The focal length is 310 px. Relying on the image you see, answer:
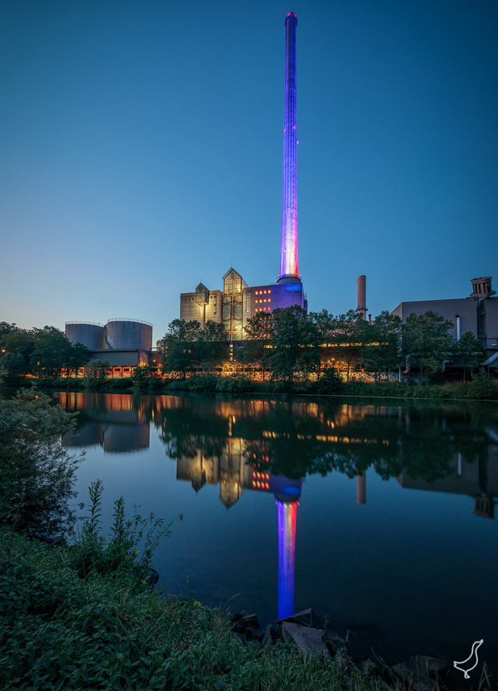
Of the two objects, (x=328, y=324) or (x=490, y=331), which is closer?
(x=328, y=324)

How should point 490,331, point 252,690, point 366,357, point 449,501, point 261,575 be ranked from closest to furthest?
point 252,690 → point 261,575 → point 449,501 → point 366,357 → point 490,331

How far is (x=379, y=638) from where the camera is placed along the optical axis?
3941 millimetres

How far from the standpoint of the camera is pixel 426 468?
1098 centimetres

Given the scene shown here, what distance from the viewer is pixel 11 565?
3.36 meters

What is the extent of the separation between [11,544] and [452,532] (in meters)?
7.91

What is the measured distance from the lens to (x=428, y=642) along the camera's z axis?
388 centimetres

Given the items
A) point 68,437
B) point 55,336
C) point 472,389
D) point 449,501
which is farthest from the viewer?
point 55,336

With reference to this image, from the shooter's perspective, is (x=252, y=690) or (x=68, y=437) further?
(x=68, y=437)

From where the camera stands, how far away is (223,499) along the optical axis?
8.55 metres

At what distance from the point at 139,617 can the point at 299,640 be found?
6.02 feet

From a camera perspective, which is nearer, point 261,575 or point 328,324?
point 261,575

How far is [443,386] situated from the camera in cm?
3594

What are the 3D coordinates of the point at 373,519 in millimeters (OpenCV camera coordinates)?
(2864, 4022, 7270)

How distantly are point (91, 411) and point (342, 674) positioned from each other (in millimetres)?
27439

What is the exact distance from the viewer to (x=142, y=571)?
463 centimetres

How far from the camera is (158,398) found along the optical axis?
39.1 m

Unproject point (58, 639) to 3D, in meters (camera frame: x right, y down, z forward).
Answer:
(-1.46, 2.25, 2.41)

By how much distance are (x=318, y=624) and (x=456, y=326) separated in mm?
62644

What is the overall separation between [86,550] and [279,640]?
2.91 m

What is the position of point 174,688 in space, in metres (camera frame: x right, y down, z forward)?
(-0.54, 2.49, 2.29)

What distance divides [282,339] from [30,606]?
40.2 m

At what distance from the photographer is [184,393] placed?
1783 inches
